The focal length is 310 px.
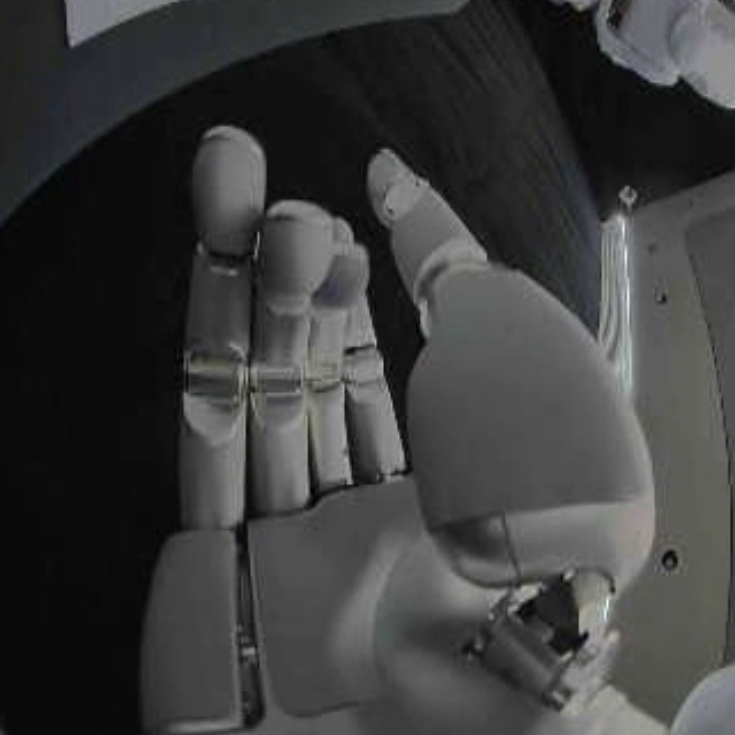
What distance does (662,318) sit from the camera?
1764mm

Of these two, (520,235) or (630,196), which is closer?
(520,235)

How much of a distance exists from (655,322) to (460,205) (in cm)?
212.7

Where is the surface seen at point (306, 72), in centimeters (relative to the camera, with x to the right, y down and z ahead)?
(-18.4, -62.2, 66.5)

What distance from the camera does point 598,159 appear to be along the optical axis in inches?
87.48

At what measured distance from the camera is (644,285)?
1.99 meters

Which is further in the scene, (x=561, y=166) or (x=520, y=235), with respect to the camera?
(x=561, y=166)

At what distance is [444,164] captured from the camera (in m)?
1.01

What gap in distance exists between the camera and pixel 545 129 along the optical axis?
1.71 meters

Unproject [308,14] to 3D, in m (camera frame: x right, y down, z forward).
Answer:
(-0.077, -0.308, 0.248)

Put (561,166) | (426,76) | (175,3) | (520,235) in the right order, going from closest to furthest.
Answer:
(175,3) < (426,76) < (520,235) < (561,166)

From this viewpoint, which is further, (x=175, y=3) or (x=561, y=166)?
(x=561, y=166)

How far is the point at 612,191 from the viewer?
7.594 ft

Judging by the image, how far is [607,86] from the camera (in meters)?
1.74

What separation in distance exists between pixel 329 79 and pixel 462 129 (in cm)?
65.4

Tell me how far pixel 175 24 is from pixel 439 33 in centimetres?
136.9

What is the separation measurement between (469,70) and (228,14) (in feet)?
4.74

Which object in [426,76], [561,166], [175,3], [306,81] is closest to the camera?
[175,3]

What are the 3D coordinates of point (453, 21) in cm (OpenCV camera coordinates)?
(38.7, -132.4, 105.2)

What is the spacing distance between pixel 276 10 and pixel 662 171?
147.64 inches

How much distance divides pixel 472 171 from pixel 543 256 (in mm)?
748

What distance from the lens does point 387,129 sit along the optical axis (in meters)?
0.85

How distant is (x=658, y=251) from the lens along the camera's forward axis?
1.95m
